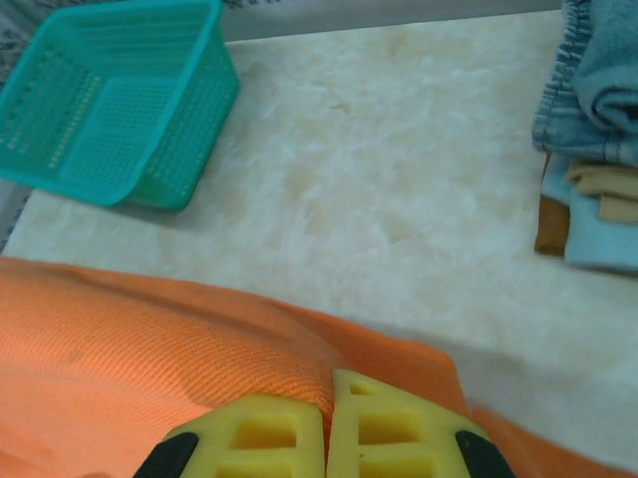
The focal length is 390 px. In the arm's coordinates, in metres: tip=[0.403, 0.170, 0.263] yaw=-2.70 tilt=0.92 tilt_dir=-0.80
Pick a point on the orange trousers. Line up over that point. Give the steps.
Orange trousers: pixel (114, 358)
Where the gripper would land: (321, 391)
Gap right in the picture ~ -0.040 m
Gap up in the picture ~ 0.007 m
Picture right, in the arm's axes = (cos(yaw), sin(yaw)) = (cos(-2.70), sin(-2.70)) = (-0.904, -0.427)
Picture up, in the arm's axes = (-sin(yaw), cos(yaw)) = (0.427, -0.904)
Move = gap right * picture right + gap up * picture up = -0.040 * (-0.904, -0.427) + 0.007 * (0.427, -0.904) = (0.039, 0.011) m
Target = tip + move = (0.403, 0.170) + (0.039, 0.011) = (0.442, 0.181) m
Distance to move = sqrt(0.039**2 + 0.011**2) = 0.041 m
Lined up to begin with (within 0.02 m)? 0.041 >= 0.02, so no
